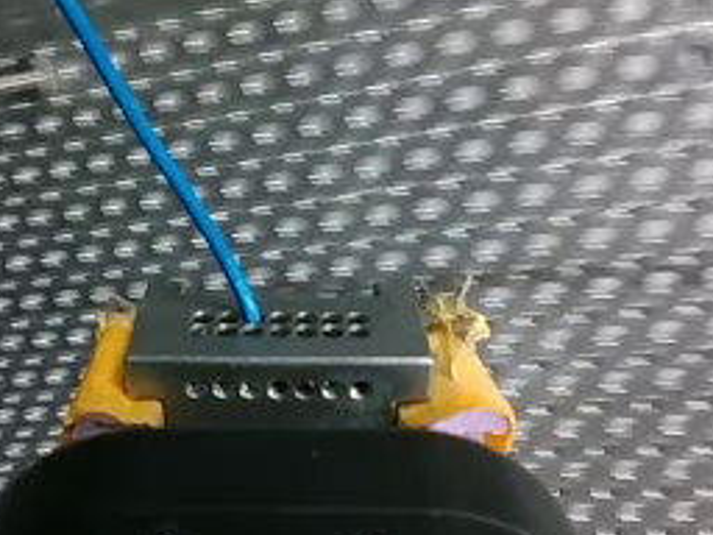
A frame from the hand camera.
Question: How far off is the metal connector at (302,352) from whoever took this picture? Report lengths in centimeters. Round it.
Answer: ~12 centimeters

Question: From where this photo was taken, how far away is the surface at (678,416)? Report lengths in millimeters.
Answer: ~346 millimeters

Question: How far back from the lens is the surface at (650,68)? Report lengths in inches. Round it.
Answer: ~12 inches

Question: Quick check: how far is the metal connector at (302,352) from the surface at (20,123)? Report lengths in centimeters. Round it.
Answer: ~30 centimeters

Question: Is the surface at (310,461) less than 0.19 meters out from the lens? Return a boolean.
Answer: true

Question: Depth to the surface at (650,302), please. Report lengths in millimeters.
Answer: ~334 millimeters

